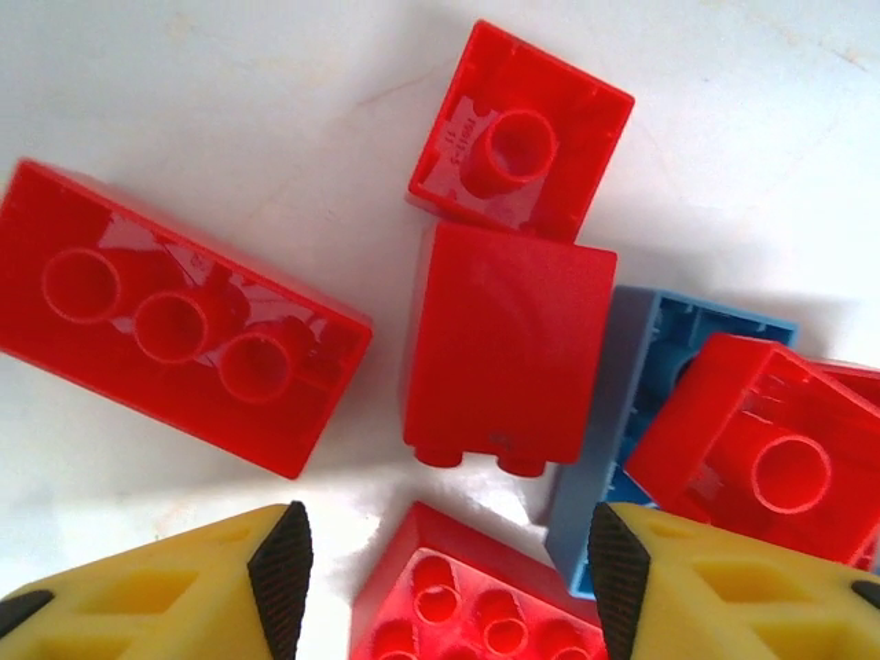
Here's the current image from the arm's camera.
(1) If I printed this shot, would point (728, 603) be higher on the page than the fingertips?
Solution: No.
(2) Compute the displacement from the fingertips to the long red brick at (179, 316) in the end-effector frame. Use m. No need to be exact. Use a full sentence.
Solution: Relative to the gripper's fingertips, the long red brick at (179, 316) is positioned 0.05m to the left, 0.03m up and 0.01m forward.
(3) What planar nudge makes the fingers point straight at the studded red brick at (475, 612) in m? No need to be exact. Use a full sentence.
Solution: Pointing the fingers straight at the studded red brick at (475, 612) calls for a shift of 0.01m to the right and 0.03m down.
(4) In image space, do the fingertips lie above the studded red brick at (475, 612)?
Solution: Yes.
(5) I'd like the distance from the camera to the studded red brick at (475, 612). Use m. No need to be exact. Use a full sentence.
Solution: The distance from the camera to the studded red brick at (475, 612) comes out to 0.11m.
